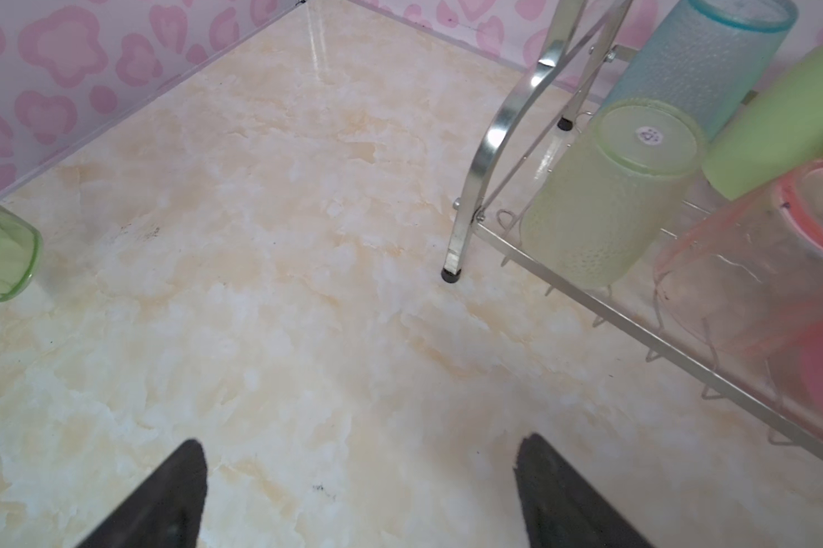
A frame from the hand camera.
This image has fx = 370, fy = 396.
Question: To crop the green cup at pixel [769, 137] out of the photo while keeping the pale blue tumbler at pixel [707, 54], which edge should you trim from: top or bottom?
[A] bottom
[B] top
Answer: A

Question: Would an arrow drawn from the gripper pointing away from the pale blue tumbler at pixel [707, 54] aim to the right or left?
[A] left
[B] right
Answer: A

